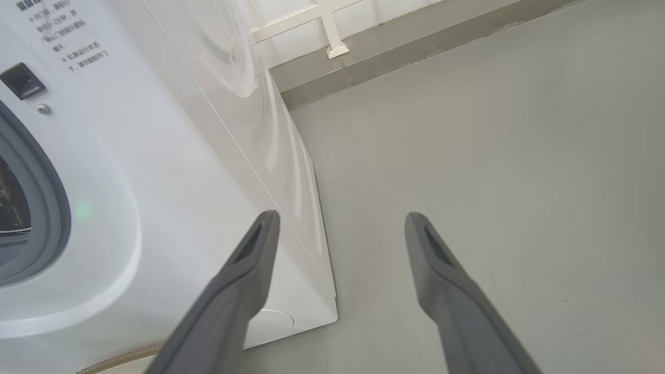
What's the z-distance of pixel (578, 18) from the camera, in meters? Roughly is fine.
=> Somewhere near 0.83 meters.
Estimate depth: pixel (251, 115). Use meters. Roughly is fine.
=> 0.37 meters or so.
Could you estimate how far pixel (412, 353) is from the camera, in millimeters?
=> Close to 431 millimeters.
